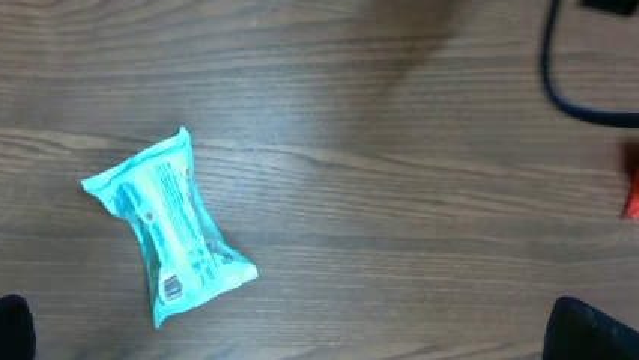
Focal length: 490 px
Prompt: In three-dimensional space, how far apart are the surface at (x=8, y=172) and the surface at (x=226, y=176)?
Response: 16.3 centimeters.

Prompt: Would you say the surface at (x=226, y=176) lies more than 80 centimeters from where the camera is? Write 1 for yes and 0 for no.
Response: 0

Prompt: Quick check: how far is the surface at (x=417, y=264) from the surface at (x=358, y=45)?
Response: 19.8 centimeters.

Prompt: More than 100 centimeters between the camera and the surface at (x=552, y=190)? Write 1 for yes and 0 for no.
Response: 0

Prompt: Please verify whether the lens is less than 70 centimeters from the surface at (x=417, y=264). Write 1 for yes and 0 for no.
Response: 1

Prompt: From this vantage point, how far off is the surface at (x=8, y=172)?
Response: 34.4 centimeters.

Prompt: what is distance of the surface at (x=358, y=45) to the camera
Response: 43.1 centimeters.

